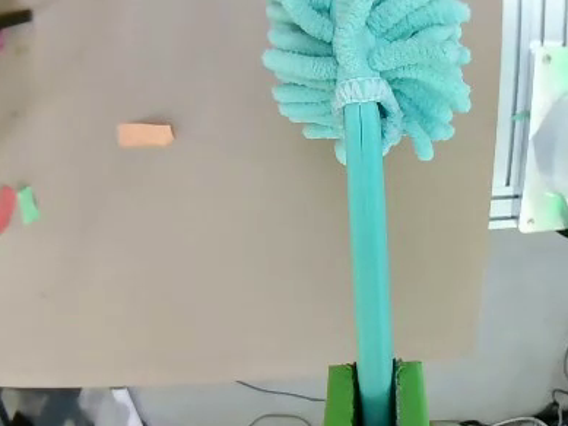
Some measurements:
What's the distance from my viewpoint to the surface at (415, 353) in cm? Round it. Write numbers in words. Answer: Fifty-five centimetres
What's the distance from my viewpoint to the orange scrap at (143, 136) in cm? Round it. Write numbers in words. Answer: Forty-four centimetres
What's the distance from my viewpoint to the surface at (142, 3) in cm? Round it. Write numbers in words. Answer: Forty centimetres
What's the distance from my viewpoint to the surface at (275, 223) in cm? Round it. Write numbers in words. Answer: Forty-eight centimetres
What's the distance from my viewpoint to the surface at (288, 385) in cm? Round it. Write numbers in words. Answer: One hundred seventy-three centimetres
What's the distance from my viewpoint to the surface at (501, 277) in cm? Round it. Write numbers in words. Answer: One hundred fifty-four centimetres
